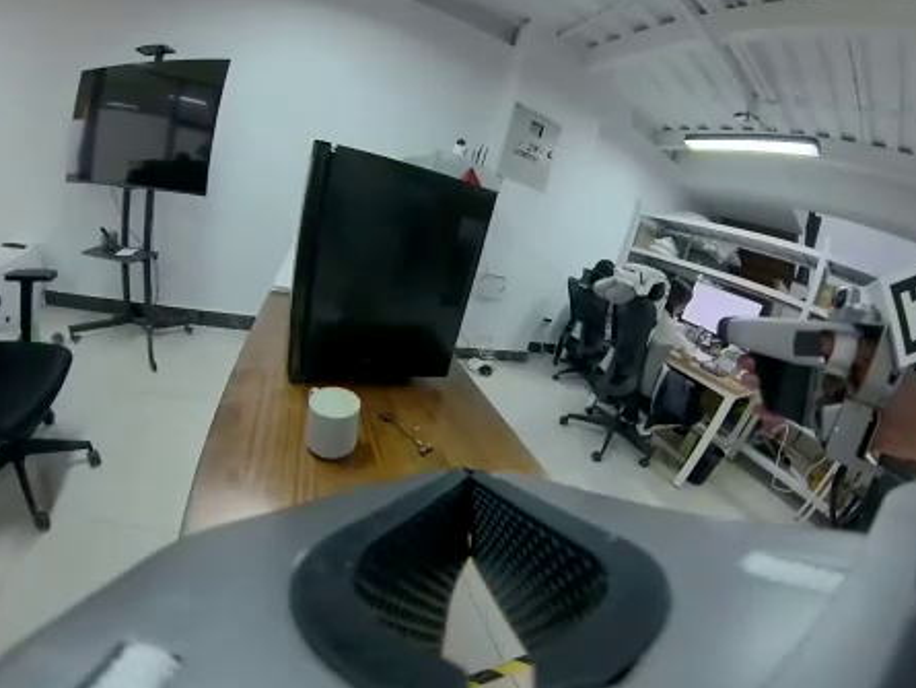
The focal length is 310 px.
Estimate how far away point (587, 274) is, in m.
2.582
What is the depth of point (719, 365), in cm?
174.3
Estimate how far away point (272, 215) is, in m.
1.876
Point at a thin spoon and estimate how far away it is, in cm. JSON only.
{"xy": [402, 429], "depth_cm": 58.7}
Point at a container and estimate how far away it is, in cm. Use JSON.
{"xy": [334, 423], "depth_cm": 43.2}
